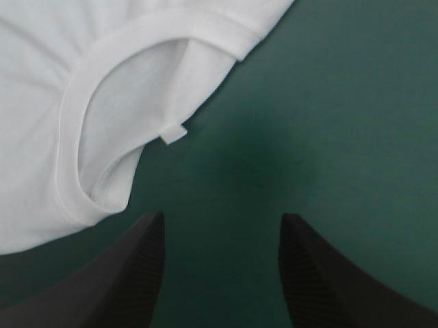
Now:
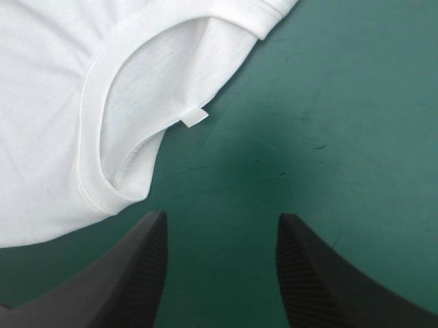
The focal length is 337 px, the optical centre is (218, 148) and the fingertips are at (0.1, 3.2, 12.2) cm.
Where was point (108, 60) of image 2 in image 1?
[87, 75]
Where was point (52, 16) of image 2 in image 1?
[31, 30]
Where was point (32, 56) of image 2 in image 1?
[10, 68]
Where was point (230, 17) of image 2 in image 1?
[209, 39]
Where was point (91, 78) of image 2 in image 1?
[70, 92]
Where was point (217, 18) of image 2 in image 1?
[197, 39]
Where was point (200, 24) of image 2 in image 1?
[180, 44]
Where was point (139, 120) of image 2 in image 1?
[118, 134]
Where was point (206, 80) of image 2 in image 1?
[185, 98]
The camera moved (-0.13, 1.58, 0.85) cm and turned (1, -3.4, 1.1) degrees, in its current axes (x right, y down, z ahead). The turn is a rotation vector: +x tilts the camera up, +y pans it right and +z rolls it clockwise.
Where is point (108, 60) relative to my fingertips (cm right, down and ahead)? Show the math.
Same point in image 1: (87, 75)
Lens distortion: small
Corrected for the turn = (87, 75) rotated by (-1, 3.4, -1.1) degrees = (109, 85)
Parallax in y = 85 − 60 = 25 px
Pixels from centre = 85 − 148 = -63 px
Depth = (focal length × move down − pixels from centre × move ahead) ÷ parallax = (337 × 1.58 − (-63) × 0.85) ÷ 25 = (532.46 − (-53.55)) ÷ 25 = 586.01 ÷ 25 = 23.4 cm
Right of the camera = (x − centre x) × depth ÷ focal length = (108 − 218) × 23.4 ÷ 337 = -7.6 cm
Down from the camera = (y − centre y) × depth ÷ focal length = (60 − 148) × 23.4 ÷ 337 = -6.1 cm
Offset = (right, down, depth) − fingertips = (-7.6, -6.1, 23.4) − (0.1, 3.2, 12.2) = (-7.7, -9.3, 11.2) cm
Would the fingertips close on that exact spot? no
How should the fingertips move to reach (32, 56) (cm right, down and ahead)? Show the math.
Same point in image 1: (10, 68)
Lens distortion: small
Corrected for the turn = (10, 68) rotated by (-1, 3.4, -1.1) degrees = (36, 80)
Parallax in y = 80 − 56 = 24 px
Pixels from centre = 80 − 148 = -68 px
Depth = (focal length × move down − pixels from centre × move ahead) ÷ parallax = (337 × 1.58 − (-68) × 0.85) ÷ 24 = (532.46 − (-57.8)) ÷ 24 = 590.26 ÷ 24 = 24.6 cm
Right of the camera ≈ -13.4 cm
Down from the camera ≈ -6.6 cm
Offset = (right, down, depth) − fingertips = (-13.4, -6.6, 24.6) − (0.1, 3.2, 12.2) = (-13.5, -9.8, 12.4) cm
Would the fingertips close on that exact spot? no
